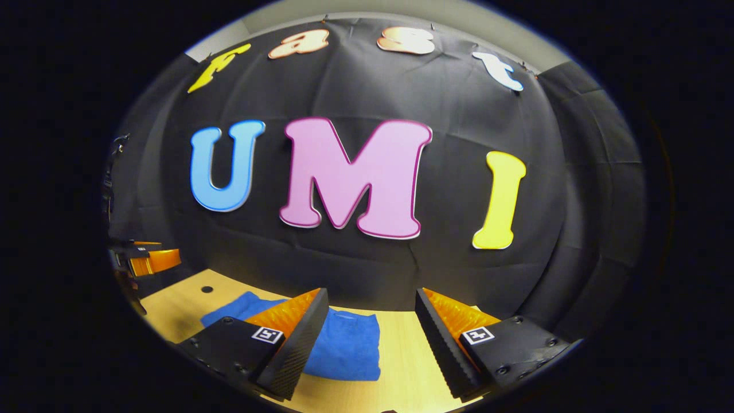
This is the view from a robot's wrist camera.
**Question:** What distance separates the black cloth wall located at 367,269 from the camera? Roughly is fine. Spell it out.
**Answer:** eighteen inches

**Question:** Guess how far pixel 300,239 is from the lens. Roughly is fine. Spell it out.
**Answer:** eighteen inches

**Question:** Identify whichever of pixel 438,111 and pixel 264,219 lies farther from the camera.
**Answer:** pixel 264,219

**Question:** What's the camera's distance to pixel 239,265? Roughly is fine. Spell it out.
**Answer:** nineteen inches

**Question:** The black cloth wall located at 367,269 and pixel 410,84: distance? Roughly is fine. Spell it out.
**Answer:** twenty-three inches

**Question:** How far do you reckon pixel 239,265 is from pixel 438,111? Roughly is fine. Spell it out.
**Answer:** thirty-two inches

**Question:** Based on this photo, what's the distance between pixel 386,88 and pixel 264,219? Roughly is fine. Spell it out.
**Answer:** twenty inches

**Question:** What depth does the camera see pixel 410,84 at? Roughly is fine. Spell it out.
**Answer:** fourteen inches

